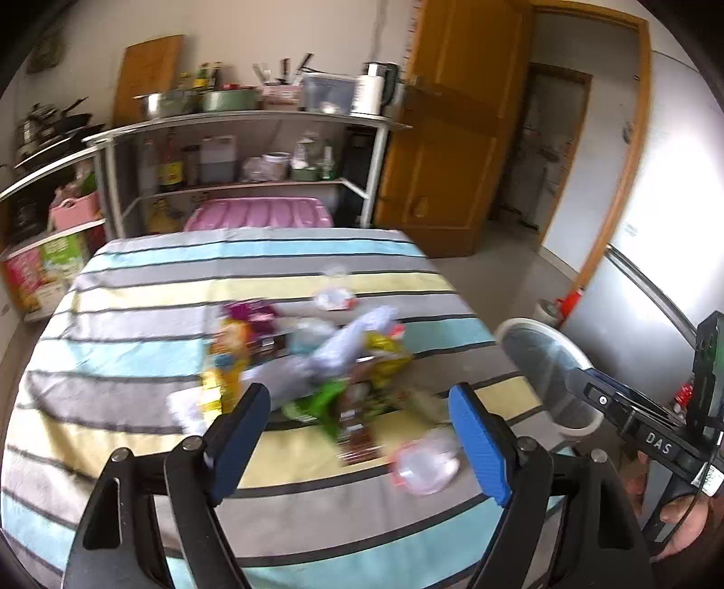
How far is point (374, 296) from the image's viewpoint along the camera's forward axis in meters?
0.348

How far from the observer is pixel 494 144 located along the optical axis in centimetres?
123.1

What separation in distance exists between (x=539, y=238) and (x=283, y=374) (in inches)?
111.22

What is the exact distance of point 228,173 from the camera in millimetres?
1002

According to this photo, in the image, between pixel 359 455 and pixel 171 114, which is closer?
pixel 359 455

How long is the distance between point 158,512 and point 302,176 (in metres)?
1.285

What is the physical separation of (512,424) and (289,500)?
0.686 ft

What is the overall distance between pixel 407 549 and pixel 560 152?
4126 mm

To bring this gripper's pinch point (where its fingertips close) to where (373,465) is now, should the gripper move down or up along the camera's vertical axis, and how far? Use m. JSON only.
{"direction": "down", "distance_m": 0.078}

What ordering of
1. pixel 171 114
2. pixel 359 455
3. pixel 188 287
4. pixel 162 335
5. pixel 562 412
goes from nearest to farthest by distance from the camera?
pixel 359 455 → pixel 162 335 → pixel 188 287 → pixel 562 412 → pixel 171 114

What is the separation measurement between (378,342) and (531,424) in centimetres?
18.0

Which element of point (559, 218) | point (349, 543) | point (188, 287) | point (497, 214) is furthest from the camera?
point (497, 214)

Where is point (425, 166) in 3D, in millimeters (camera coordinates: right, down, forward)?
(328, -700, 1193)

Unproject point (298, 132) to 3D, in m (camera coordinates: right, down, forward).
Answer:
(-0.289, -0.872, 1.134)

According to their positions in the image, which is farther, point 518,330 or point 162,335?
point 518,330

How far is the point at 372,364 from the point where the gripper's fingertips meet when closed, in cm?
8.8

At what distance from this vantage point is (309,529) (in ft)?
0.453

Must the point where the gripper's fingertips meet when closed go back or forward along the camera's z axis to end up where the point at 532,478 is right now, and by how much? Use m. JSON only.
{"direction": "back", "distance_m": 0.076}

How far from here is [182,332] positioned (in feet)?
0.804

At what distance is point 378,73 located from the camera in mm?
712

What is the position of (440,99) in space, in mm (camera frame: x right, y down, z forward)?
(373, -963, 954)

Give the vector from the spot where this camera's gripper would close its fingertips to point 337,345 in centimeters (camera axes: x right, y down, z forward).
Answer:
(-1.6, -0.7, 9.4)

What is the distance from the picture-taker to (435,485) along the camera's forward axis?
17.4 cm

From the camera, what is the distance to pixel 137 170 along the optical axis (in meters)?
0.765

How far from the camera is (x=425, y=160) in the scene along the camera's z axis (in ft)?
3.823

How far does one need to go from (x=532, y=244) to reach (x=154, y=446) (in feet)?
10.368

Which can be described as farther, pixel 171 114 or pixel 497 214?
pixel 497 214
